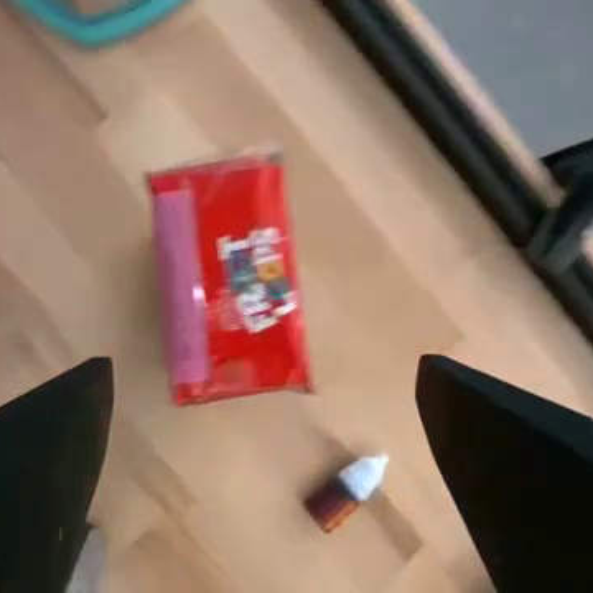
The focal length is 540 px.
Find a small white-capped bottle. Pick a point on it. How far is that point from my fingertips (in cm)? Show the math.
Where the fingertips would meet: pixel (279, 385), depth: about 10.9 cm
Small white-capped bottle: pixel (343, 490), depth: about 26.6 cm
Forward = object depth - fingertip depth = 26.6 - 10.9 = 15.7 cm
Right of the fingertips: about 4.7 cm
Down from the fingertips: about 7.9 cm
Straight-line distance = sqrt(forward^2 + right^2 + down^2) = sqrt(15.7^2 + 4.7^2 + 7.9^2) = 18.2 cm
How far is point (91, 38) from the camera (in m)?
0.27
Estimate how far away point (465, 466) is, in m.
0.09
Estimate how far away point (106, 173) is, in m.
0.27
